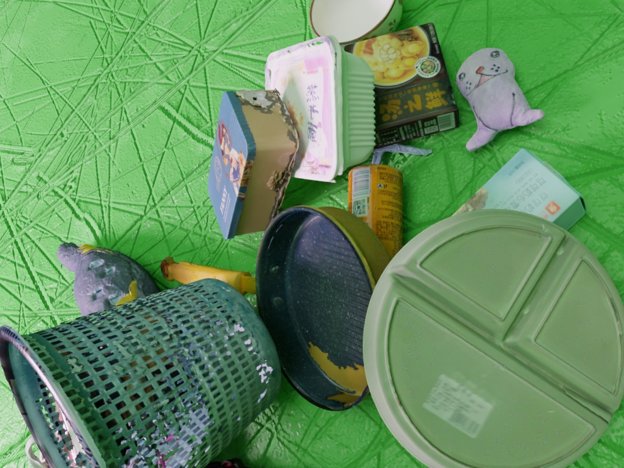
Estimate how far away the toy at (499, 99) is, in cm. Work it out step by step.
Opposite edges: (475, 51), (511, 129)
Physical size ≈ 8.9 cm
Apparent size = √((511 - 475)² + (129 - 51)²) = 86 px
Focal length ≈ 600 px
Distance from the camera = focal length × physical size / apparent size = 600 × 8.9 / 86 = 62.1 cm
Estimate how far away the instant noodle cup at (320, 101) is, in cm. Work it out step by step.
Opposite edges: (320, 37), (320, 181)
Physical size ≈ 15.2 cm
Apparent size = 181 - 37 = 144 px
Distance from the camera = focal length × physical size / apparent size = 600 × 15.2 / 144 = 63.3 cm
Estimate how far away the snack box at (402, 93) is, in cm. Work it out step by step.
Opposite edges: (388, 33), (418, 138)
Physical size ≈ 11.9 cm
Apparent size = √((418 - 388)² + (138 - 33)²) = 109 px
Distance from the camera = focal length × physical size / apparent size = 600 × 11.9 / 109 = 65.5 cm
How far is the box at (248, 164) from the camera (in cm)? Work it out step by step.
Opposite edges: (265, 90), (241, 235)
Physical size ≈ 16.3 cm
Apparent size = √((265 - 241)² + (235 - 90)²) = 147 px
Distance from the camera = focal length × physical size / apparent size = 600 × 16.3 / 147 = 66.5 cm
